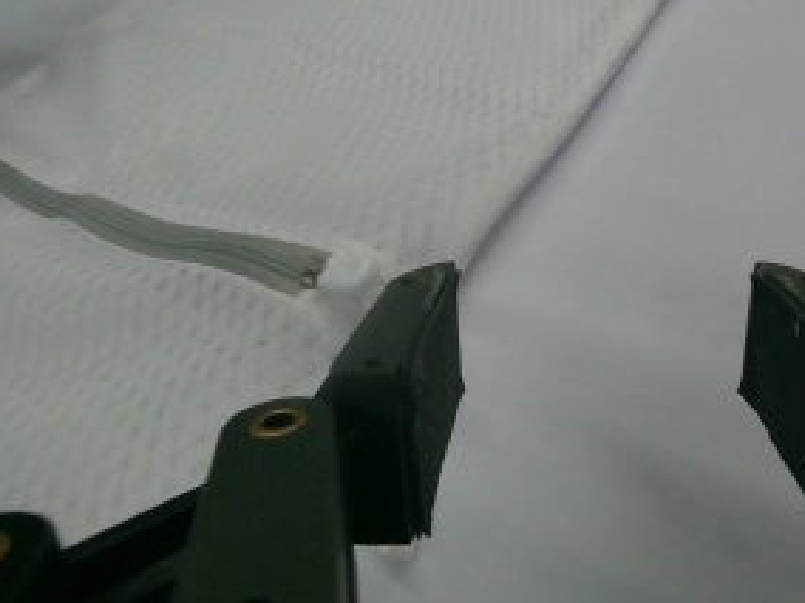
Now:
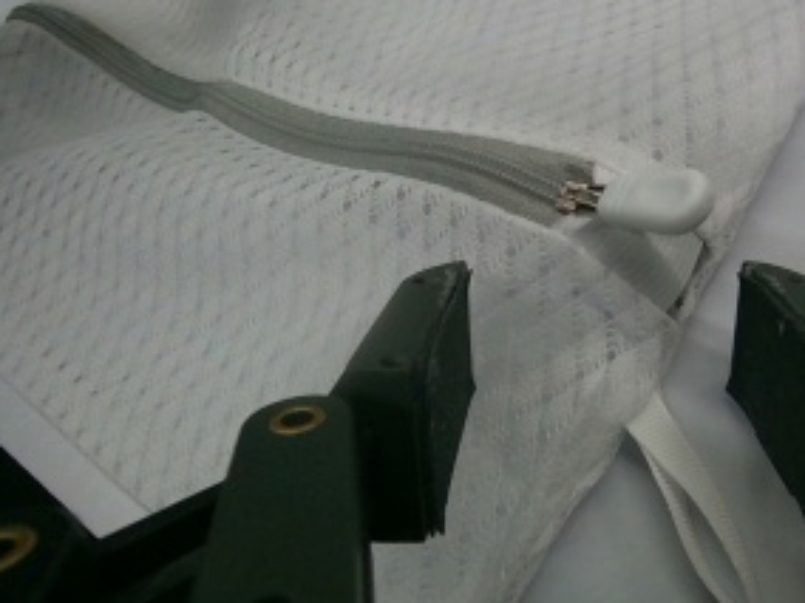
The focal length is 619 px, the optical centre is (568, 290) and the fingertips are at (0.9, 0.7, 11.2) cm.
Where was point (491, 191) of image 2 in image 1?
[260, 274]
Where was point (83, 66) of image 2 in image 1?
out of view
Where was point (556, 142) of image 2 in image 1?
[308, 240]
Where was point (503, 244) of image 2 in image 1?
[262, 310]
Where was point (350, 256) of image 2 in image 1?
[159, 325]
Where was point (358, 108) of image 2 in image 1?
[187, 216]
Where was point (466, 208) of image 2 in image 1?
[242, 285]
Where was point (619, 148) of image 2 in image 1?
[350, 243]
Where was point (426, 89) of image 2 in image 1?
[239, 200]
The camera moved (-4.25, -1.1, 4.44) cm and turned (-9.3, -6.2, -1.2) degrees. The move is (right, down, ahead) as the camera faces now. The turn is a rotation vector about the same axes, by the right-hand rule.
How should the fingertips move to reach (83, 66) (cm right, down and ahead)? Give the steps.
Match in image 1: out of view, so can't triangulate
Estimated depth ≈ 19.8 cm
Right of the camera ≈ -15.7 cm
Down from the camera ≈ -7.3 cm
From the fingertips = (right, down, depth) − fingertips = (-15.7, -7.3, 19.8) − (0.9, 0.7, 11.2) = (-16.6, -8.0, 8.6) cm
Is that point where the fingertips would close? no
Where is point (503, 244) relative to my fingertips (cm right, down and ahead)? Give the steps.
Match in image 1: (262, 310)
Lens distortion: small
Without the rotation = (262, 310) rotated by (9.3, 6.2, 1.2) degrees = (340, 205)
Parallax in x = 340 − 503 = -163 px
Pixels from centre = 340 − 568 = -228 px
Depth = (focal length × move right − pixels from centre × move ahead) / parallax = (619 × (-4.25) − (-228) × 4.44) / (-163) = (-2630.75 − (-1012.32)) / (-163) = -1618.43 / (-163) = 9.9 cm
Right of the camera = (x − centre x) × depth / focal length = (503 − 568) × 9.9 / 619 = -1.0 cm
Down from the camera = (y − centre y) × depth / focal length = (244 − 290) × 9.9 / 619 = -0.7 cm
From the fingertips = (right, down, depth) − fingertips = (-1.0, -0.7, 9.9) − (0.9, 0.7, 11.2) = (-1.9, -1.4, -1.3) cm
Is that point where the fingertips would close? maybe
